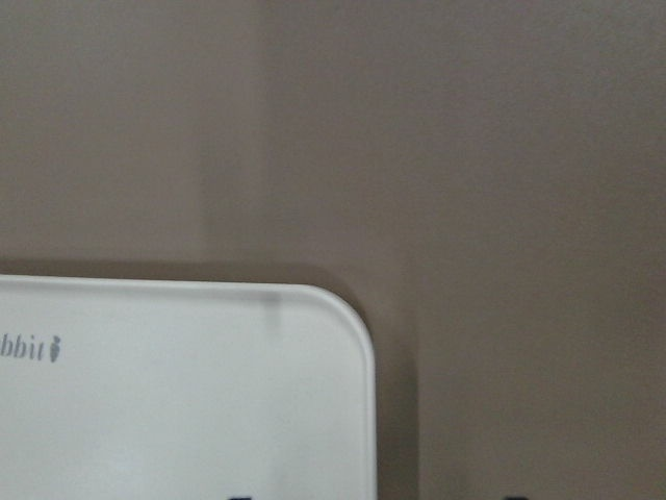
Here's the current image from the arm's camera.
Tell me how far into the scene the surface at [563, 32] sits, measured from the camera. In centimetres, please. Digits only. 18.0
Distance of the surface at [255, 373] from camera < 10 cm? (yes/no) No
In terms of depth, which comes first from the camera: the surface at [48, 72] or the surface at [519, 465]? surface at [519, 465]
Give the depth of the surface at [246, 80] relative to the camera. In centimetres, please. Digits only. 22.7
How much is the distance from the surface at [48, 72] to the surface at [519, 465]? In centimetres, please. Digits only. 31.4
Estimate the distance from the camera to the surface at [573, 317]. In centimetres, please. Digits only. 19.0
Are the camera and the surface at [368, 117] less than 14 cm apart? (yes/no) No
